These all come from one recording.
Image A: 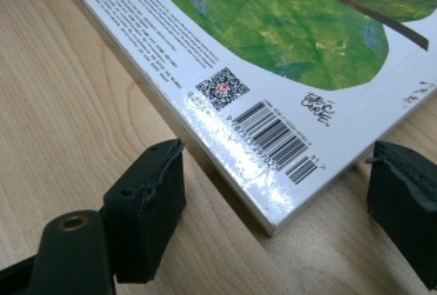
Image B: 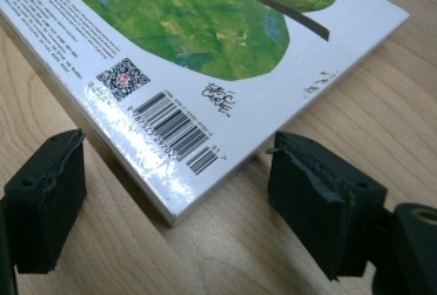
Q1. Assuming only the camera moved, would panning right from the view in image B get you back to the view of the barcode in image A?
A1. No

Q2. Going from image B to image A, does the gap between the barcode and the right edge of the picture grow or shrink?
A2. Shrink

